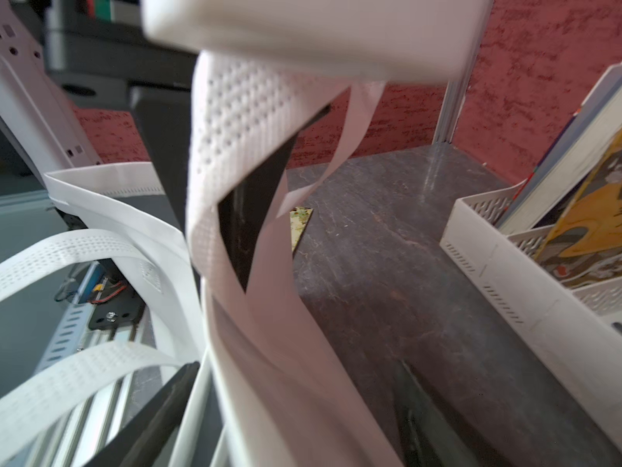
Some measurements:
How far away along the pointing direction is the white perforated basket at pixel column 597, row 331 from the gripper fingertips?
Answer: Around 116 mm to go.
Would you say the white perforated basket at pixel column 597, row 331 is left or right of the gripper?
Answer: I'd say right.
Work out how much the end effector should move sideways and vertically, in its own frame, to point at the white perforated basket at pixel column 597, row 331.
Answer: The gripper should go 280 mm to the right and 100 mm down.
